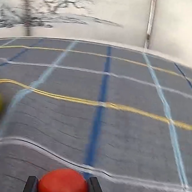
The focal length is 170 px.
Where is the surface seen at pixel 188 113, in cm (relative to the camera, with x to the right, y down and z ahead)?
(16.1, 2.1, 27.0)

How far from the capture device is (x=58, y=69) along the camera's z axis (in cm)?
32.9

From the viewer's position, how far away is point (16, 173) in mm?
133

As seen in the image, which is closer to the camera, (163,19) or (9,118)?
(9,118)

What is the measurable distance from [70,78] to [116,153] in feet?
0.550

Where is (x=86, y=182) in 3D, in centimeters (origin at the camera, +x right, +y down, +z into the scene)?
(-0.5, 5.7, 10.5)

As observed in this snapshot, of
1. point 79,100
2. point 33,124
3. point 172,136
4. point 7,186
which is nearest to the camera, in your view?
point 7,186

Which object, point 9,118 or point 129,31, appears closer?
point 9,118

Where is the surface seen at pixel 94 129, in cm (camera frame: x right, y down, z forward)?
(-0.1, 3.8, 19.9)

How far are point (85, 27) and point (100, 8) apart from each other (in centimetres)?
10.1

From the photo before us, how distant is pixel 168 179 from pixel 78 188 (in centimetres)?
10.8

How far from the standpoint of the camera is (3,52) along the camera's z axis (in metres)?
0.406

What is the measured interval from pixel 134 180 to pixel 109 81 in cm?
19.2

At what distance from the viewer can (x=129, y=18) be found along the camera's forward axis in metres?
0.642

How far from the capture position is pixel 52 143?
170 mm

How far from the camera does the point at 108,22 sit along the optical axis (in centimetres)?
65.9

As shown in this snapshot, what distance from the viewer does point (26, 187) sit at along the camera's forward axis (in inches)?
3.40

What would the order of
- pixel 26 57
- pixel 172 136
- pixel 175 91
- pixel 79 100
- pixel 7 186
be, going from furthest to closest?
pixel 26 57 > pixel 175 91 > pixel 79 100 > pixel 172 136 > pixel 7 186

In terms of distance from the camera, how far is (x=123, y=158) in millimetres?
168

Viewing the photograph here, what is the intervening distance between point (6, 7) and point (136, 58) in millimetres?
578

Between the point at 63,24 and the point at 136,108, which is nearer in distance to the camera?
the point at 136,108

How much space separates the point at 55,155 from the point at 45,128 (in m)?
0.040

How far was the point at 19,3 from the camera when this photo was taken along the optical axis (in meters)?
0.618
